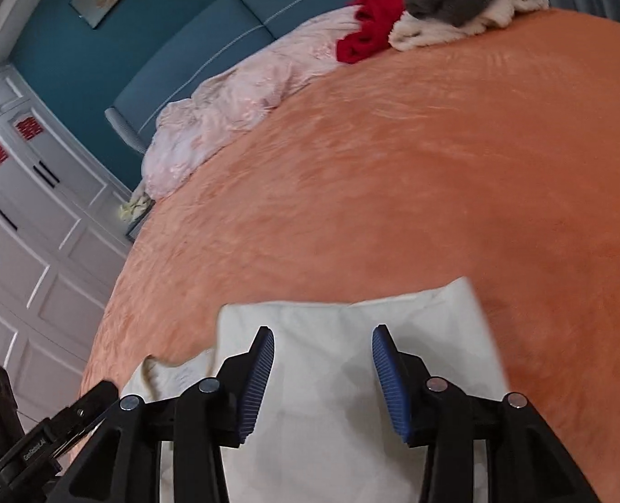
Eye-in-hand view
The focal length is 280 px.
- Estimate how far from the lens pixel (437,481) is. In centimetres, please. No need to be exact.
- approximately 4 cm
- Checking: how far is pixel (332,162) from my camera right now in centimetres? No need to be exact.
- approximately 35 cm
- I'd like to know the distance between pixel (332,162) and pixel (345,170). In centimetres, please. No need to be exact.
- approximately 4 cm
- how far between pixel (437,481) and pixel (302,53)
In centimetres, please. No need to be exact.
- approximately 104 cm
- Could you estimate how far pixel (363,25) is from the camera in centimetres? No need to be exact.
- approximately 67 cm
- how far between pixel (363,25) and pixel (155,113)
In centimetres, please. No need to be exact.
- approximately 111 cm
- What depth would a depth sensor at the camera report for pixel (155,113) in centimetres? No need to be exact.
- approximately 118 cm
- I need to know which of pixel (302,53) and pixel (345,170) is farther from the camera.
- pixel (302,53)
